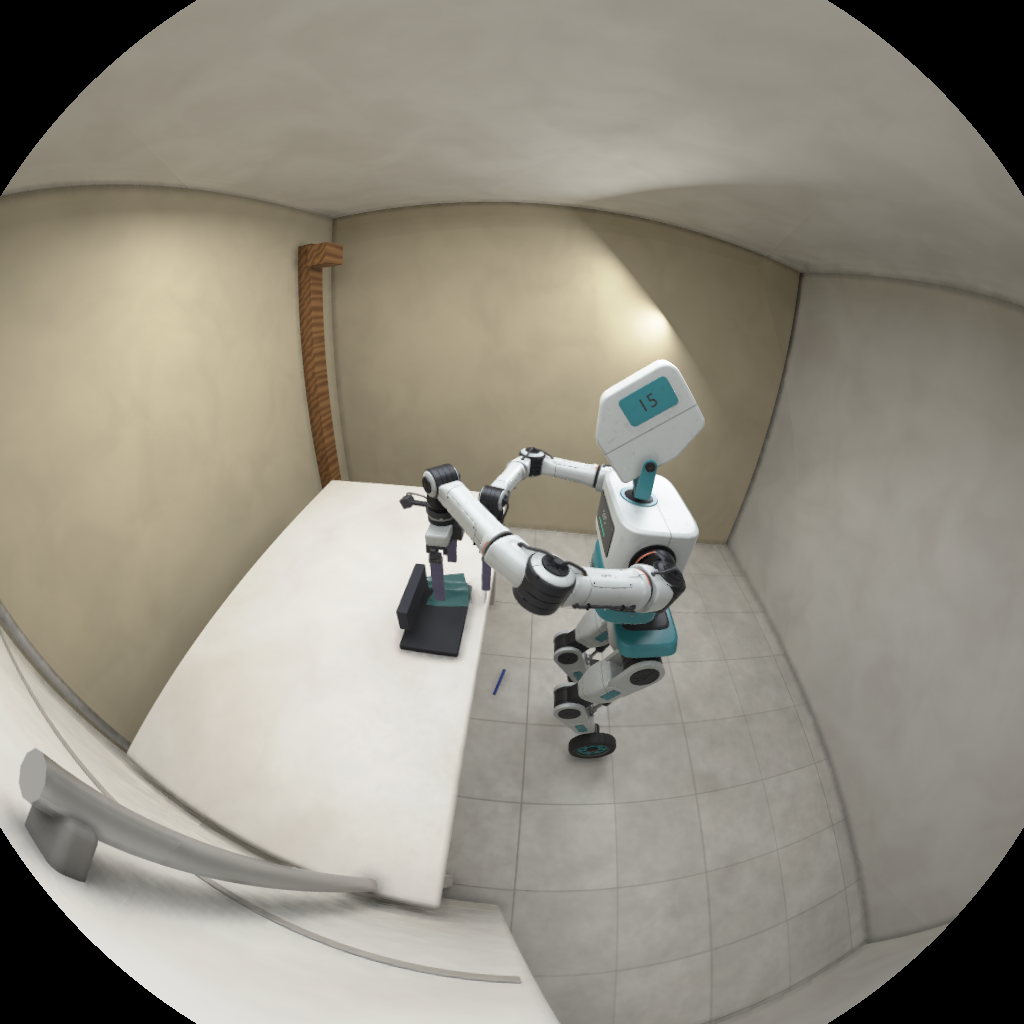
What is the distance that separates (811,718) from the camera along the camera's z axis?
1359mm

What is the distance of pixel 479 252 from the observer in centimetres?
182.3

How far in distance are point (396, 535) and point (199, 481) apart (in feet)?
3.213

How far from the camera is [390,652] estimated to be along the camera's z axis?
98.4cm

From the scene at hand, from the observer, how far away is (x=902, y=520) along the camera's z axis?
3.298 ft

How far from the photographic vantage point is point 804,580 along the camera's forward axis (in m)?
1.748

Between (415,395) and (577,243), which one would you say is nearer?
(577,243)

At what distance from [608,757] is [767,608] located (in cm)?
164.6

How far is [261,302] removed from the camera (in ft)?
4.417

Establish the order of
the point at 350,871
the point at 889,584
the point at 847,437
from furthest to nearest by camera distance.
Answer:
the point at 847,437 → the point at 889,584 → the point at 350,871

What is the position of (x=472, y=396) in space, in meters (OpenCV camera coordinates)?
(-0.265, -0.775, 2.341)

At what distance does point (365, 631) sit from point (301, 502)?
1.461 metres

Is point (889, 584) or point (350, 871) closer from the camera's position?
point (350, 871)

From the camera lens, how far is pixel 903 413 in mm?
972

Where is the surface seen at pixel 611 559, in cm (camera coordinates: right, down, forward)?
(24.0, 11.4, 84.7)

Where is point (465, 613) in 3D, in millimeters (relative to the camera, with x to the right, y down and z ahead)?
(-148, 324, 1121)

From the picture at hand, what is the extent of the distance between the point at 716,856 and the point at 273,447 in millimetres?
3013

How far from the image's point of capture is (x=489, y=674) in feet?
5.701

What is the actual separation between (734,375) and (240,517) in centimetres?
315.7

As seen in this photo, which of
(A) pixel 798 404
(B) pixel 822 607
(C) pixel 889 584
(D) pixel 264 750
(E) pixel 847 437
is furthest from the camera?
(A) pixel 798 404

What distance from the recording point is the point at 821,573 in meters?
1.596

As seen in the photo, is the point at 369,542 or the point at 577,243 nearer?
the point at 369,542

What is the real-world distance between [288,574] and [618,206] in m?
2.481
